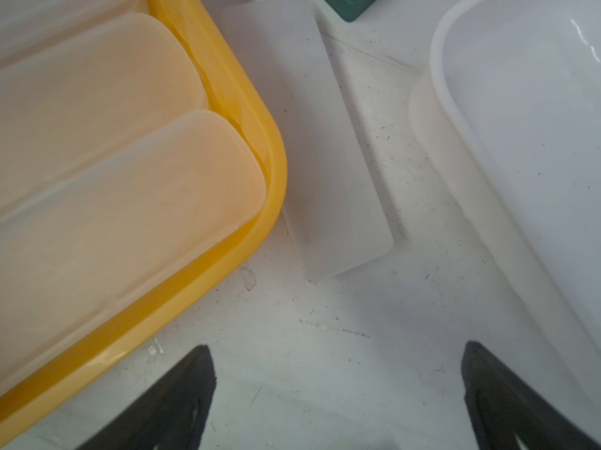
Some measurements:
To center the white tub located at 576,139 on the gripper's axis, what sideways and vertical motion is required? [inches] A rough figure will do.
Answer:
right: 9 in, then up: 1 in
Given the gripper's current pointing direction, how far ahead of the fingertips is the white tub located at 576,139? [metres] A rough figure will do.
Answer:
approximately 0.19 m
